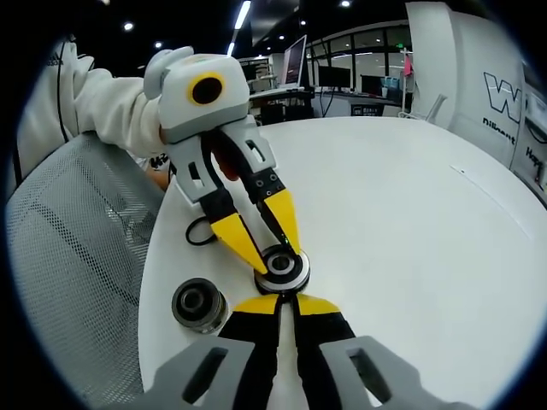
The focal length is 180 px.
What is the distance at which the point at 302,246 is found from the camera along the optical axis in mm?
161

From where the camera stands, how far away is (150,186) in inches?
10.21

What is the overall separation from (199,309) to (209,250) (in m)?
0.073

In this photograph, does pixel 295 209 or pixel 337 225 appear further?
pixel 295 209

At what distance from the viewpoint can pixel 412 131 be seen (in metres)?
0.475

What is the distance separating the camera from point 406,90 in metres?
1.542

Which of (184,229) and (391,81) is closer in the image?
(184,229)

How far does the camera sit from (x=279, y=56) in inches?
157.91

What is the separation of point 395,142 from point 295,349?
47.5 cm

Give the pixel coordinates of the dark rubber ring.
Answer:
(189, 239)

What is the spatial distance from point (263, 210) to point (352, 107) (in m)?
2.132

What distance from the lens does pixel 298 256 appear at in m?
0.128

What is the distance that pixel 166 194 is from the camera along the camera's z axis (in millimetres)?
271

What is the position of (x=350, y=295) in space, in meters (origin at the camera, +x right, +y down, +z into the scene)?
(0.052, 0.064, 0.118)

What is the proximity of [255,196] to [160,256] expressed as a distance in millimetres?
132

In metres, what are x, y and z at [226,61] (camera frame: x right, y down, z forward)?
(-0.037, -0.099, 0.087)

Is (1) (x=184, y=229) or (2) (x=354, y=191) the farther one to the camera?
(2) (x=354, y=191)

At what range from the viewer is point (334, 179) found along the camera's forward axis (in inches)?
9.64
